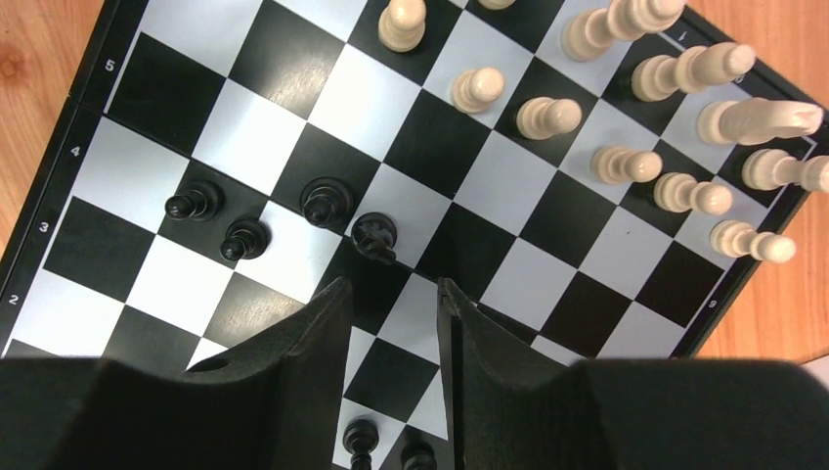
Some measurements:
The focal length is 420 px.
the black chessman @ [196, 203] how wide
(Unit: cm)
1.4 cm
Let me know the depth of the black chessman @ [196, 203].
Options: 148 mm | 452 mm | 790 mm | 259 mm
148 mm
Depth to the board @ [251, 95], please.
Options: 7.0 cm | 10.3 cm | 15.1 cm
15.1 cm
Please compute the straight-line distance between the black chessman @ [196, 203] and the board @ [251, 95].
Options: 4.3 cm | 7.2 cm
4.3 cm
